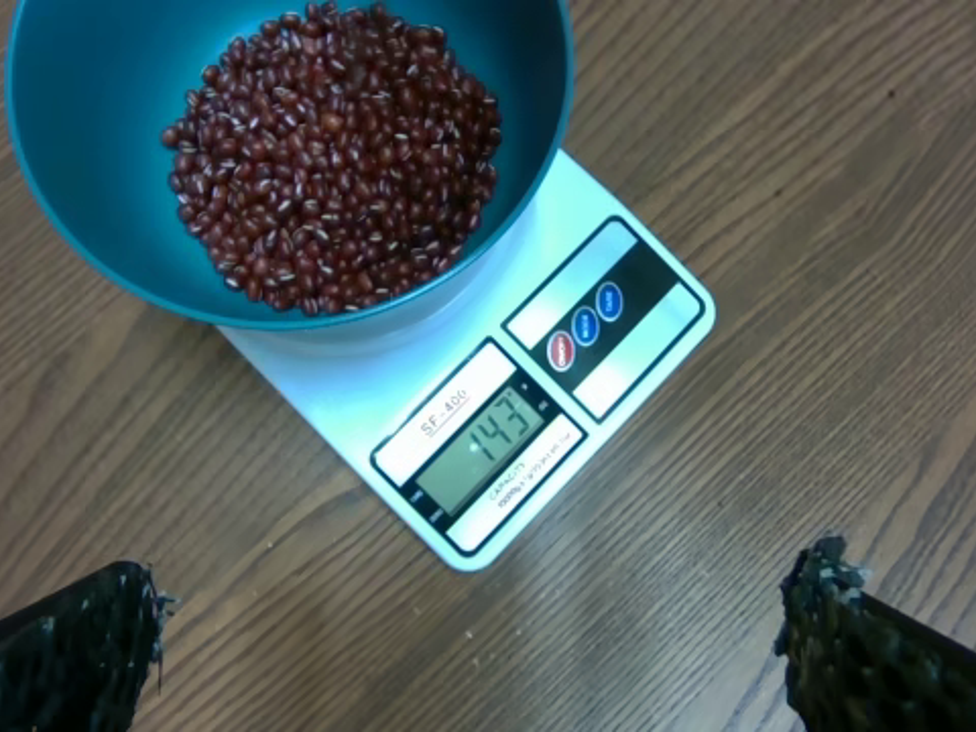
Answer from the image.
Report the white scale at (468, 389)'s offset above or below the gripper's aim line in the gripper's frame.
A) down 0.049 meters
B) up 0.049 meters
A
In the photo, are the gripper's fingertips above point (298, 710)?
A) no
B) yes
B
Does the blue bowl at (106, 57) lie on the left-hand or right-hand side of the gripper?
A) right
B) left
B
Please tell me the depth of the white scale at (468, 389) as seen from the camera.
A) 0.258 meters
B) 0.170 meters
A
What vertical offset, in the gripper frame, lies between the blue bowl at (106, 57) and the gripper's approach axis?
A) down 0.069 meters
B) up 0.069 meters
B
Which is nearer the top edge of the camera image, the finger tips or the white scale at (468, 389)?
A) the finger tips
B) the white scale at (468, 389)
B
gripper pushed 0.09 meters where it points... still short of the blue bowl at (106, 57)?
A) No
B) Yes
B
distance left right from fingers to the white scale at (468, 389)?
Left 0.004 meters.
